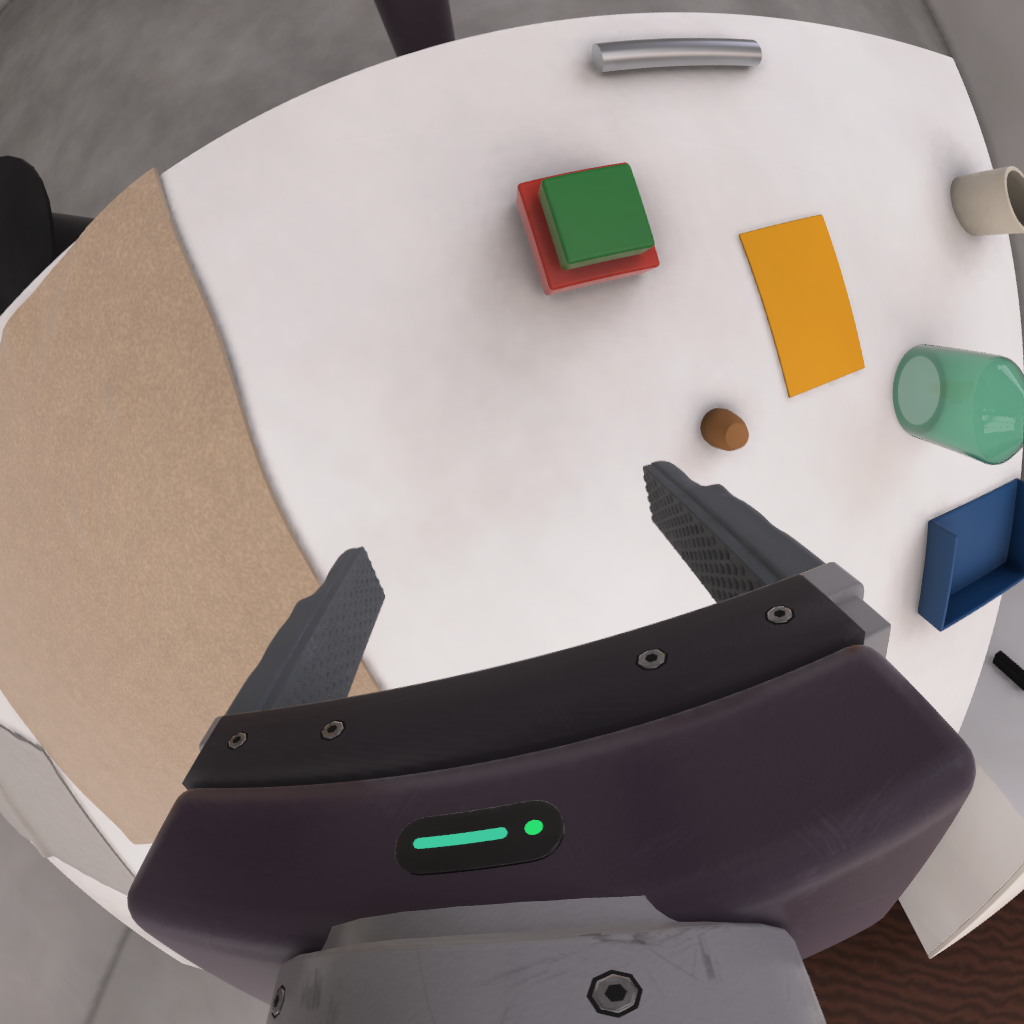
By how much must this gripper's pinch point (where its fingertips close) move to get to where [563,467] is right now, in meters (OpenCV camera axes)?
(0.030, -0.033, 0.081)

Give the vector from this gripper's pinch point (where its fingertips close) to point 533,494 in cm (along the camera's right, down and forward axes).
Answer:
(1.3, -1.8, 8.6)

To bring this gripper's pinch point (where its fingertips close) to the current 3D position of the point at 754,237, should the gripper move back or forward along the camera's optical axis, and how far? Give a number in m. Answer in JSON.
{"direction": "forward", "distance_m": 0.035}

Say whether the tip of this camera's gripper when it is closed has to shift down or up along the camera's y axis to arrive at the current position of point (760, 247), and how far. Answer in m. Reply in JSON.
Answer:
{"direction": "up", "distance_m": 0.157}

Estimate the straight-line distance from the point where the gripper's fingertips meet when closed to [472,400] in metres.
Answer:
0.098

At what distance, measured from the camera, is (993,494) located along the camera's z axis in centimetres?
27.4

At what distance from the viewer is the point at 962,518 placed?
280 mm

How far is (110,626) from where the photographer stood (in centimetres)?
29.8

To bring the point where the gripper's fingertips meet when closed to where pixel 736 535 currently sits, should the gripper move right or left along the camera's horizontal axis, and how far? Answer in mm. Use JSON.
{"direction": "right", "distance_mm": 56}

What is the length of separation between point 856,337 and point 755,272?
8.3 cm

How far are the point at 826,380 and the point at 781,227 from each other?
0.096m

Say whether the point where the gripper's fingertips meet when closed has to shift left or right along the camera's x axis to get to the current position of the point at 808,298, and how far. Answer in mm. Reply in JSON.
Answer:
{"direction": "right", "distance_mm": 175}

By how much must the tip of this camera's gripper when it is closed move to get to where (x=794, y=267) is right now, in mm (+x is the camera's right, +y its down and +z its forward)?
(164, -149, 40)

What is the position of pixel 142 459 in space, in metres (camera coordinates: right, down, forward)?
(-0.240, -0.034, 0.254)

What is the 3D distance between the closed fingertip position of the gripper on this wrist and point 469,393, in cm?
9.9

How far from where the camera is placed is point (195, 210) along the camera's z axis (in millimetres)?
207

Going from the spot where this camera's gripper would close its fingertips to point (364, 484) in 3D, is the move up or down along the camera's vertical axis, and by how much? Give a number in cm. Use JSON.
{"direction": "up", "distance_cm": 2.4}

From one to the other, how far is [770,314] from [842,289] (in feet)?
0.193

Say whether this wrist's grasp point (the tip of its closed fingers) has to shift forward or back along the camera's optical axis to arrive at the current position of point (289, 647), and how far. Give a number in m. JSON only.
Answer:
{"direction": "back", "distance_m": 0.065}

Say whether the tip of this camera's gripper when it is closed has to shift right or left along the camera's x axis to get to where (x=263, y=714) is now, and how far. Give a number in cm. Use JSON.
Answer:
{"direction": "left", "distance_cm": 4.4}
